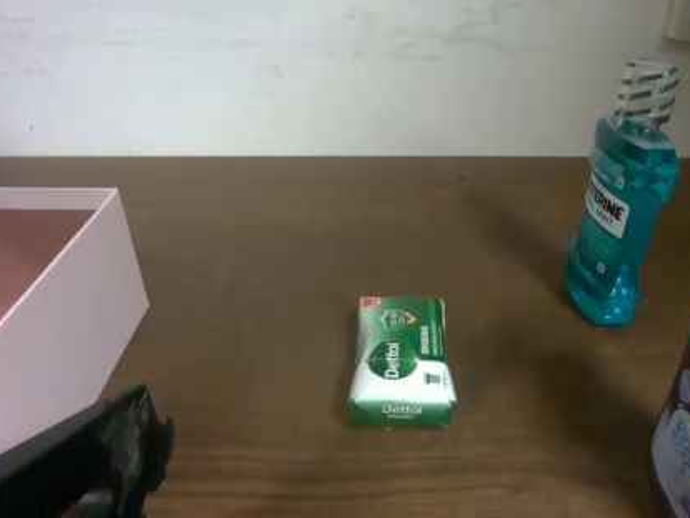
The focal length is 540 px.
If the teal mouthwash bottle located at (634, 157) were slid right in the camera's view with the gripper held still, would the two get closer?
no
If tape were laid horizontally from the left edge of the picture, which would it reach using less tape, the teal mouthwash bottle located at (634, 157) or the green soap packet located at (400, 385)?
the green soap packet
